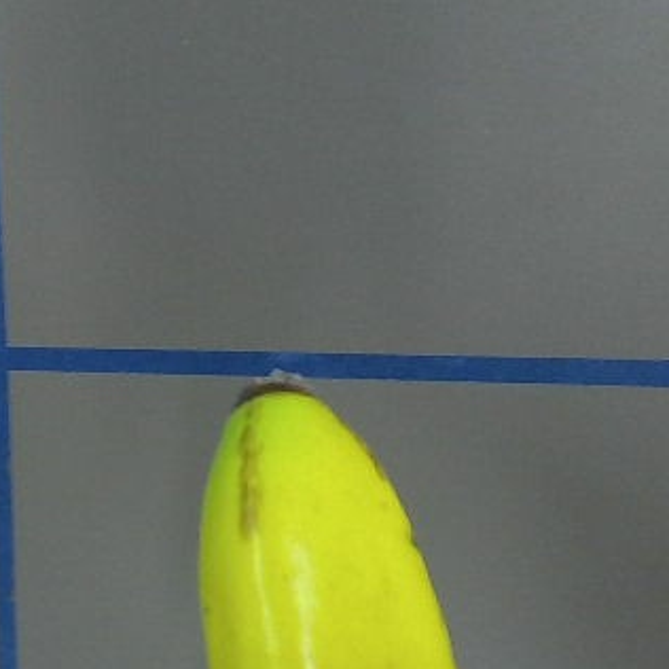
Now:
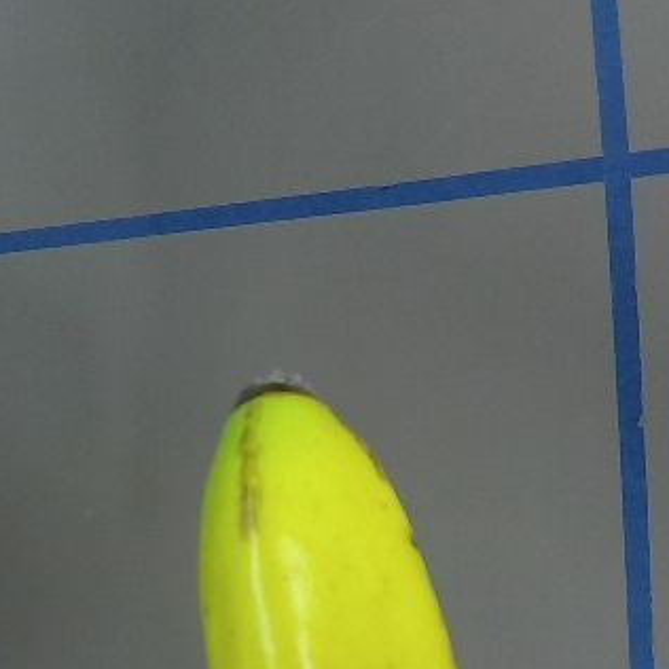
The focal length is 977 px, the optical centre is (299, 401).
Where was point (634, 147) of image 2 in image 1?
[13, 341]
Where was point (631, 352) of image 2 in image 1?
[5, 530]
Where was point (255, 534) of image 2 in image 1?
moved
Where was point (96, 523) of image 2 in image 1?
out of view
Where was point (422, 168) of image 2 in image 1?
out of view
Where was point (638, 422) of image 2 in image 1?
[9, 596]
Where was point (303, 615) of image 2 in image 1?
moved
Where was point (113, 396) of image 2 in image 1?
out of view
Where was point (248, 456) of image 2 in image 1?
moved
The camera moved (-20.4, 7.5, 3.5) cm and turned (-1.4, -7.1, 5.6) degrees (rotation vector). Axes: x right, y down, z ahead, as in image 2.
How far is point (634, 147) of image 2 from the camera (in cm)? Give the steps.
In image 1: (13, 341)
Lens distortion: small
Without the rotation = (13, 341) rotated by (1.4, 7.1, -5.6) degrees = (135, 341)
Disparity in x = 135 − 634 = -499 px
Pixels from centre = 135 − 299 = -164 px
Depth = (focal length × move right − pixels from centre × move ahead) ÷ disparity = (977 × (-20.4) − (-164) × 3.5) ÷ (-499) = (-19930.8 − (-574)) ÷ (-499) = -19356.8 ÷ (-499) = 38.8 cm
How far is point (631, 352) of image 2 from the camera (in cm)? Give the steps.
In image 1: (5, 530)
Lens distortion: small
Without the rotation = (5, 530) rotated by (1.4, 7.1, -5.6) degrees = (146, 524)
Disparity in x = 146 − 631 = -485 px
Pixels from centre = 146 − 299 = -153 px
Depth = (focal length × move right − pixels from centre × move ahead) ÷ disparity = (977 × (-20.4) − (-153) × 3.5) ÷ (-485) = (-19930.8 − (-535.5)) ÷ (-485) = -19395.3 ÷ (-485) = 40.0 cm
